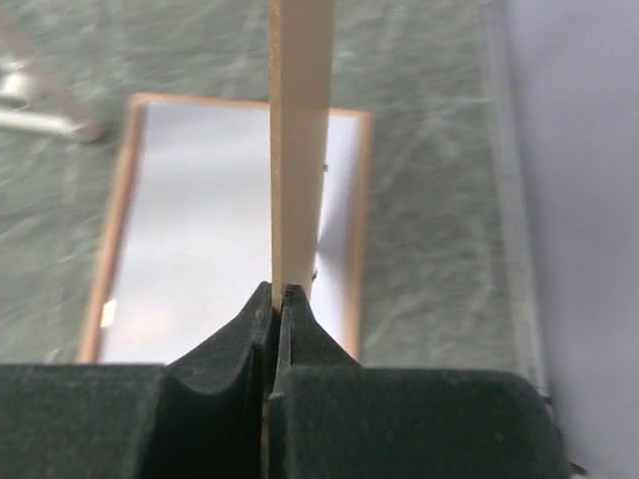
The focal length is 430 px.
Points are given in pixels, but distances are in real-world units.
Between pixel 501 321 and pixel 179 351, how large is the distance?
0.41m

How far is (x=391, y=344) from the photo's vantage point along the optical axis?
21.82 inches

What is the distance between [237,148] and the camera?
0.60 metres

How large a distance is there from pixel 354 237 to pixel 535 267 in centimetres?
25.1

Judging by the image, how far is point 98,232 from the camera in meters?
0.57

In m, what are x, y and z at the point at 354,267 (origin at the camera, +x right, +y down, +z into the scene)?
(0.045, 0.037, 0.563)

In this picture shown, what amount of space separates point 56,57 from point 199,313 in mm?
452

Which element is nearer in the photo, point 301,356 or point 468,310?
point 301,356

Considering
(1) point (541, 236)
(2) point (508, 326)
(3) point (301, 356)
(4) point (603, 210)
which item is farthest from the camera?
(1) point (541, 236)

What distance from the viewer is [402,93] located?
634 millimetres

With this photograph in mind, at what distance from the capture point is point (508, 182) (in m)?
0.61

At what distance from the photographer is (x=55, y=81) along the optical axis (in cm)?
46.9

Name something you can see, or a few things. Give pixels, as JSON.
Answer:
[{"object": "brown backing board", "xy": [300, 150]}]

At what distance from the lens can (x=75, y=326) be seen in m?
0.54

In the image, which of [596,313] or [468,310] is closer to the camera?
[596,313]

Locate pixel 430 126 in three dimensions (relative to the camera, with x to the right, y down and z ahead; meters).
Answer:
(0.158, -0.161, 0.624)

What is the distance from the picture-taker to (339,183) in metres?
0.58

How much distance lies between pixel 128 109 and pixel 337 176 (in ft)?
1.06
